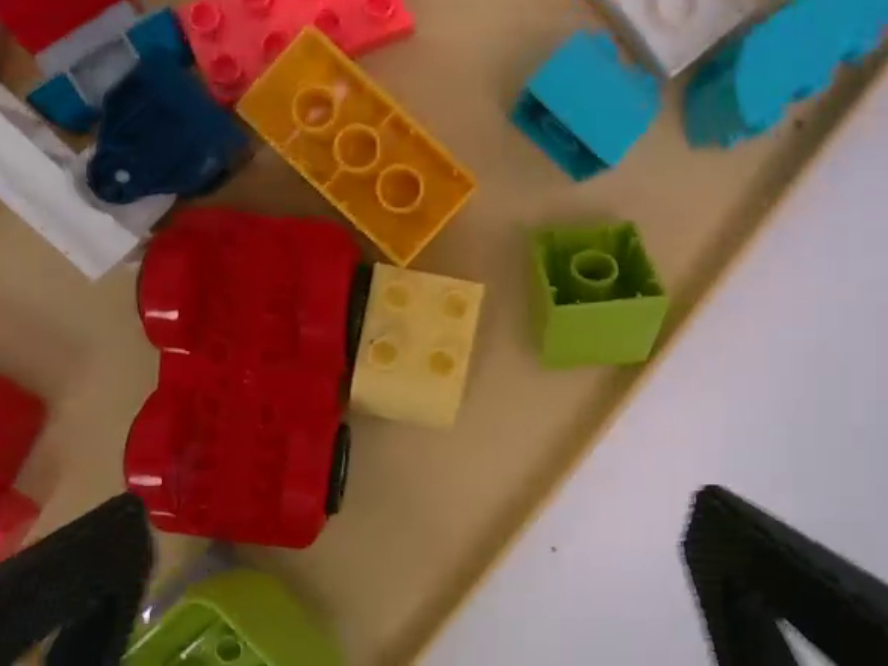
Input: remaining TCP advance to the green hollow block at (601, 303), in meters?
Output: 0.074 meters.
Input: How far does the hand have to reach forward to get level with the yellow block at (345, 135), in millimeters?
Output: 99 millimeters.
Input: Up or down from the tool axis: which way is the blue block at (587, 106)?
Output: Up.
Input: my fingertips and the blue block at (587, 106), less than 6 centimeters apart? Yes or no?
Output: No.
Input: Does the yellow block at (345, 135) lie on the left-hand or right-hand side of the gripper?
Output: Left.
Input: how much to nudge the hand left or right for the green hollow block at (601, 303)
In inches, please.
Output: Right by 1.9 inches.
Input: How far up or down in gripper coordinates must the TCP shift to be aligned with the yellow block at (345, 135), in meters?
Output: Up by 0.044 meters.
